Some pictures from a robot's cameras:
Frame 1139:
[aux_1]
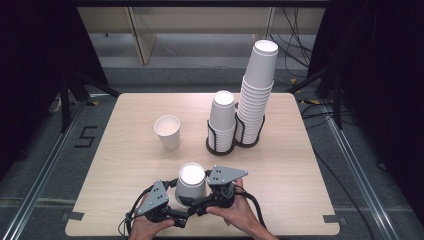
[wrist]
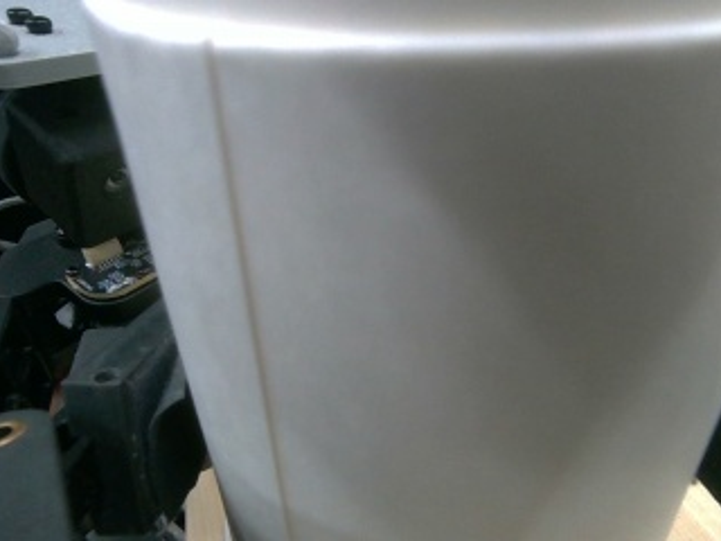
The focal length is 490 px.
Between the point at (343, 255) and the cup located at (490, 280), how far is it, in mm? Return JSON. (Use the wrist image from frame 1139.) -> {"result_mm": 14}
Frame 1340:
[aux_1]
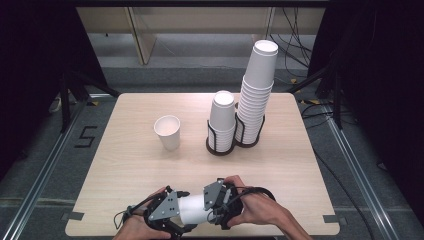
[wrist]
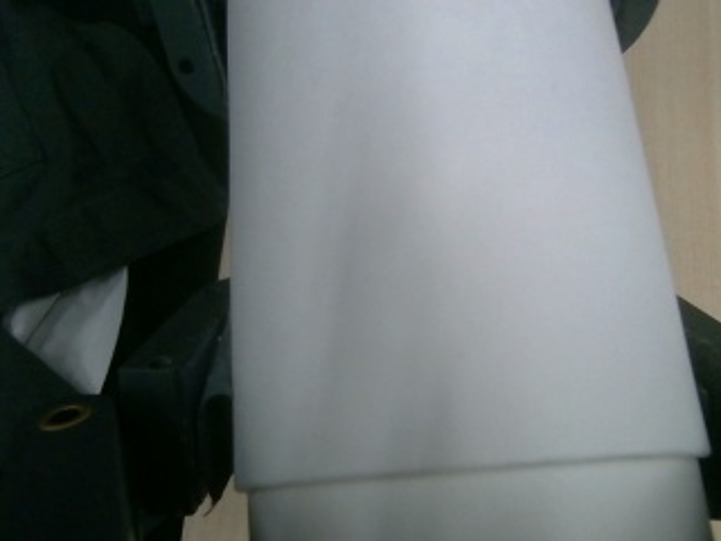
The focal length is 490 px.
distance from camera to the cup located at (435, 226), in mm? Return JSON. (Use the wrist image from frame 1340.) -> {"result_mm": 56}
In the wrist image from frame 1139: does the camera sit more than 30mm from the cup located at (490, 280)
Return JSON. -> {"result": true}
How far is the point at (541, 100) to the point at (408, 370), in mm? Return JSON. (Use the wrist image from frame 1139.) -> {"result_mm": 28}
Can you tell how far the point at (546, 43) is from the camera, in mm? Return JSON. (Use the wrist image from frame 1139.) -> {"result_mm": 35}
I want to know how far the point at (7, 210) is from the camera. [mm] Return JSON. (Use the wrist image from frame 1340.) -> {"result_mm": 241}
